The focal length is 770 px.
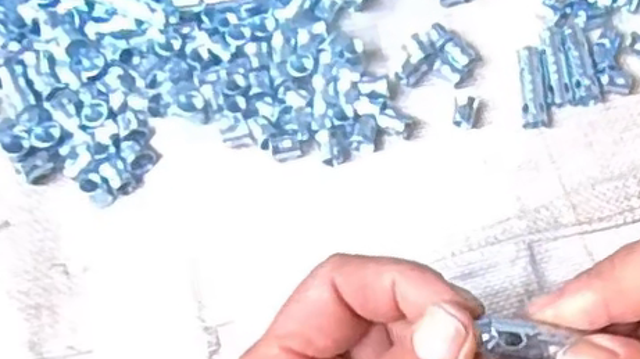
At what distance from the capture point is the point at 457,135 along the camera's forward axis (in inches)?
12.83

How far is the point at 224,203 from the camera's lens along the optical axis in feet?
1.09

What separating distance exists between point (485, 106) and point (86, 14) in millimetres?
187

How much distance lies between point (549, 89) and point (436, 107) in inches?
1.96

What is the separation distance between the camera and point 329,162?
328 mm

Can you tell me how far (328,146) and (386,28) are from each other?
69mm

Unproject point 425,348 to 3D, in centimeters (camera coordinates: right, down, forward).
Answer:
(2.8, 4.4, 20.5)

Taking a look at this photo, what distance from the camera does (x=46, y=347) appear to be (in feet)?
1.05

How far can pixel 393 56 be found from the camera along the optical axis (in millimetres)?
349

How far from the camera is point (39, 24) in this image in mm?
374

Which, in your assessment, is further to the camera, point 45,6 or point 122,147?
point 45,6

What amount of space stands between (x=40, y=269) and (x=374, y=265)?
6.57 inches

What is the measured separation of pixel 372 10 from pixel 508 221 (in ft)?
0.40

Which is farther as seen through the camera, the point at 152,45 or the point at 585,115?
the point at 152,45

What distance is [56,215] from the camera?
346 millimetres

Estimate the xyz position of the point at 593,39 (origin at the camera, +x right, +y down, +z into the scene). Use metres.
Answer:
(0.125, -0.064, 0.334)

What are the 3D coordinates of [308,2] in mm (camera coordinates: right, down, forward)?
(-4, -81, 353)

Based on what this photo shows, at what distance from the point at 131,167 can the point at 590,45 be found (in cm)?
20.6

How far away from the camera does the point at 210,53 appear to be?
13.85 inches

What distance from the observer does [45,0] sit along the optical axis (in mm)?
379

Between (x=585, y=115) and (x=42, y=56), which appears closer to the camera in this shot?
(x=585, y=115)
